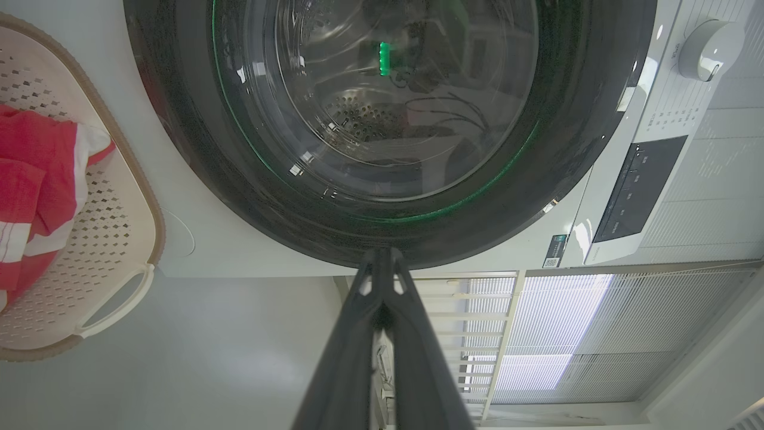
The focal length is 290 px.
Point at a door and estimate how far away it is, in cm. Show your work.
Position in the image: (191, 131)
Edges: (169, 134), (610, 134)
Size in the image = 610 - 169 = 441 px
True size ≈ 48.2 cm
Depth = focal length × true size / size in the image = 290 × 48.2 / 441 = 31.7 cm
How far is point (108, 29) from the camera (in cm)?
29.5
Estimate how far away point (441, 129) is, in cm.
36.4
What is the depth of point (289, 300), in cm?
113.8
